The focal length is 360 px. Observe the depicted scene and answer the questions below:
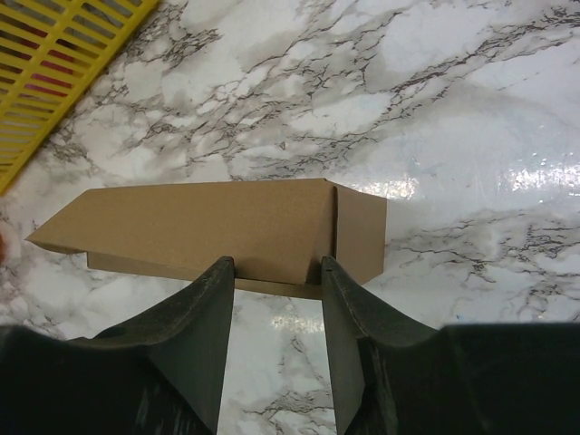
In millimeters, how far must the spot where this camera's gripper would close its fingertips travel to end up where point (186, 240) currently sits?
50

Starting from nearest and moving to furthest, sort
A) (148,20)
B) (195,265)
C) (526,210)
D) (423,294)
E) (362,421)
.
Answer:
(362,421) < (195,265) < (526,210) < (423,294) < (148,20)

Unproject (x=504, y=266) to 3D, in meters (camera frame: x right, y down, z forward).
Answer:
(0.123, 0.027, 0.204)

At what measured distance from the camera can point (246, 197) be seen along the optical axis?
0.555 ft

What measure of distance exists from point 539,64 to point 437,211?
0.098 meters

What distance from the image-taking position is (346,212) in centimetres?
17.3

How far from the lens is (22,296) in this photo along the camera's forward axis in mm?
458

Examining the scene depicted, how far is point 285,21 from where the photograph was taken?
27.4 cm

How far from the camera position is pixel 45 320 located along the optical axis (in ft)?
1.414

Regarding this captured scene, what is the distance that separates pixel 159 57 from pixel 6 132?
196 millimetres

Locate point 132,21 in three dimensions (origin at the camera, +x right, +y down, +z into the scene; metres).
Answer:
(-0.150, -0.186, 0.331)

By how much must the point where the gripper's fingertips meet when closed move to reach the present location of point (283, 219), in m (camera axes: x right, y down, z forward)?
(0.002, -0.019, 0.005)

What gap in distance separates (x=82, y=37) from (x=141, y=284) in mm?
237

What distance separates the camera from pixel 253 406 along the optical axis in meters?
0.286

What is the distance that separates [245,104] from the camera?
0.291 m

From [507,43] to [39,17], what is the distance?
350 millimetres

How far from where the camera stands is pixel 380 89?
0.784 feet

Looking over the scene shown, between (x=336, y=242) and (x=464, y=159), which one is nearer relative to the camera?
(x=336, y=242)

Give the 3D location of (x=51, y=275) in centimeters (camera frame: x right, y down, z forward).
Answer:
(-29.1, 6.8, 42.5)

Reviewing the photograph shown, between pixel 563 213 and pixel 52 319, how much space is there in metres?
0.511

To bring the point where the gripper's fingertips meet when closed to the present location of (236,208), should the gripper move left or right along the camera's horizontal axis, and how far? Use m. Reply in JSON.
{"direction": "left", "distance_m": 0.020}

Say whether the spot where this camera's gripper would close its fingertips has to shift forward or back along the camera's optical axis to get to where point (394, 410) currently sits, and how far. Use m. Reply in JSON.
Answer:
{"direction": "back", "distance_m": 0.094}

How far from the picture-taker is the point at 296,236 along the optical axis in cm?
14.7

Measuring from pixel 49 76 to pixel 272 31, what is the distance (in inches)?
9.00

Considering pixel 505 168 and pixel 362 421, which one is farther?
pixel 505 168

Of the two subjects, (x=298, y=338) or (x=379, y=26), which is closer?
(x=379, y=26)

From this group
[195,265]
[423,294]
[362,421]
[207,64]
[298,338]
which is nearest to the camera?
[362,421]
